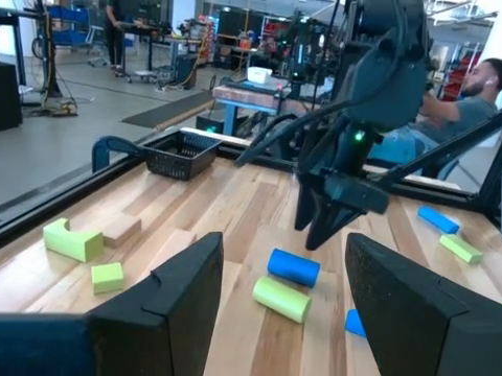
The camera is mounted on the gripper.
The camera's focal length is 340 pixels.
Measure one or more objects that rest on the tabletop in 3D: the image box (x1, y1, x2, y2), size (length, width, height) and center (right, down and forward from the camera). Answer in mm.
- green cylinder: [253, 277, 311, 324]; [63, 22, 23]; [33, 126, 374] mm

